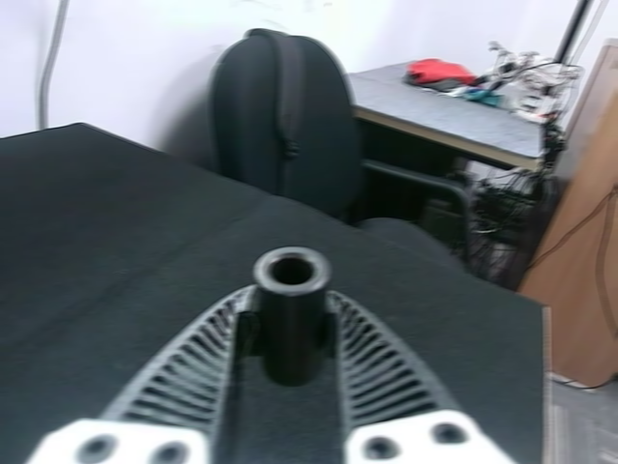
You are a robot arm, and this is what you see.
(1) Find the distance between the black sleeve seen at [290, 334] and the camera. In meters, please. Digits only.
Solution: 0.117
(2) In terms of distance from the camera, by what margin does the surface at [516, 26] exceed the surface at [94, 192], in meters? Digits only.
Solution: 1.761
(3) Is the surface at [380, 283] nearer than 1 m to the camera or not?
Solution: Yes
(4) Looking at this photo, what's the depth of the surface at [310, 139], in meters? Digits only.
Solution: 1.039
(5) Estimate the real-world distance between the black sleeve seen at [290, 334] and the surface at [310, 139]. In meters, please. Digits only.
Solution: 0.952
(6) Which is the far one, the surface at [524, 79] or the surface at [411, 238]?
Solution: surface at [524, 79]
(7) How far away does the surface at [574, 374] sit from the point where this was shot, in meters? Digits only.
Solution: 1.508
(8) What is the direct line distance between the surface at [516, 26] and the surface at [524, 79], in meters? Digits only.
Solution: 0.678
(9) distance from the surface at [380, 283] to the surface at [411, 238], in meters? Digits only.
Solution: 0.636
